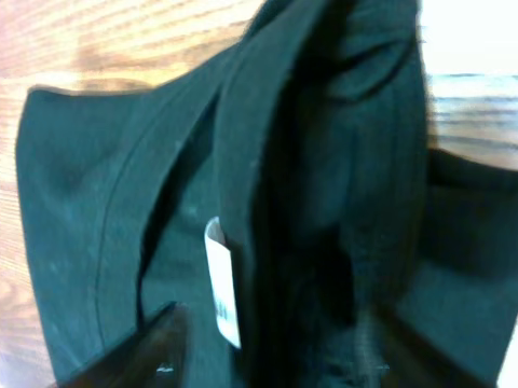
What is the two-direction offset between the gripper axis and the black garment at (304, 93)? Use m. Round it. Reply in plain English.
Shift 0.01 meters to the right and 0.05 meters up.
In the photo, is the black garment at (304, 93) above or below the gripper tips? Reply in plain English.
The black garment at (304, 93) appears above the gripper tips in the photo.
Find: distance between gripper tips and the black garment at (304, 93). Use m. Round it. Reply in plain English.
Around 0.08 meters to the black garment.
